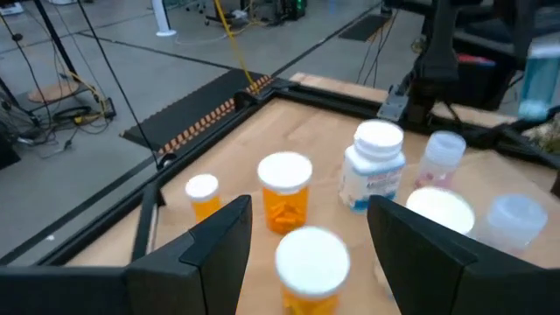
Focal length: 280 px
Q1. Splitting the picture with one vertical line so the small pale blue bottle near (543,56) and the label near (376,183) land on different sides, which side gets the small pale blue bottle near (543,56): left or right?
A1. Right

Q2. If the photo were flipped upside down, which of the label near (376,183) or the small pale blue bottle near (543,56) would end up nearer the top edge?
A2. The label

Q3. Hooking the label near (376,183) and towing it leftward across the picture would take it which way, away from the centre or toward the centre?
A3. Toward the centre

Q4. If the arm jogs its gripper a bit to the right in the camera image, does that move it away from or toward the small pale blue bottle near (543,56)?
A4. Toward

